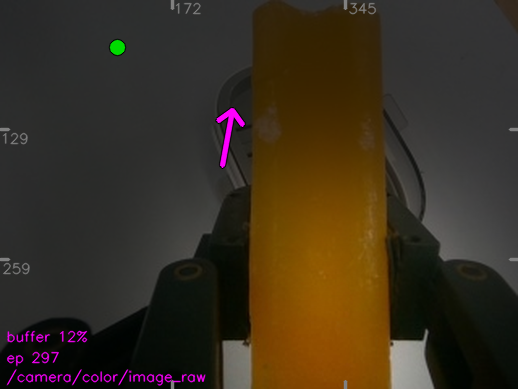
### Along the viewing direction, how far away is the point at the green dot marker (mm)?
253 millimeters

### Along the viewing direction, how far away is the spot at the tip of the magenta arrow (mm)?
189 millimeters

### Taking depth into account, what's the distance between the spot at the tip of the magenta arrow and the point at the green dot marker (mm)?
123 millimeters

